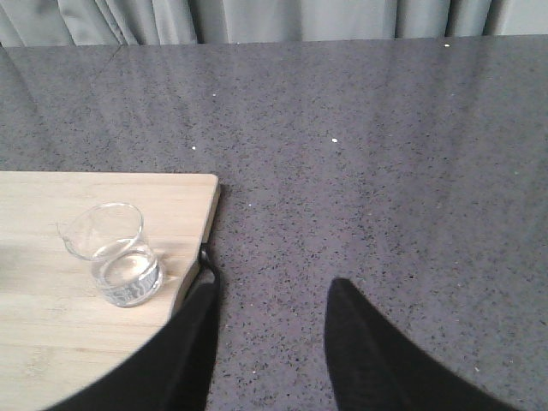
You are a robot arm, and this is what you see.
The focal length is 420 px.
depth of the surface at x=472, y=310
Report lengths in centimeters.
30
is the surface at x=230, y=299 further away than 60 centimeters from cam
no
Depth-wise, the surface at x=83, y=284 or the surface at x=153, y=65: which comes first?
surface at x=83, y=284
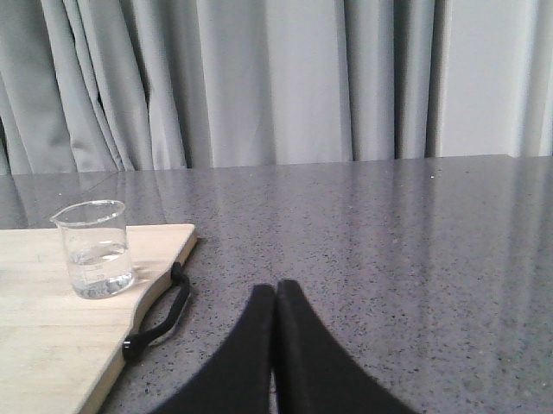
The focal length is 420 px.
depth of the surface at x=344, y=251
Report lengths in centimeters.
40
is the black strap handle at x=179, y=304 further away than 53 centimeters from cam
no
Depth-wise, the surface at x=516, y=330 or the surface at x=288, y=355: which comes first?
surface at x=288, y=355
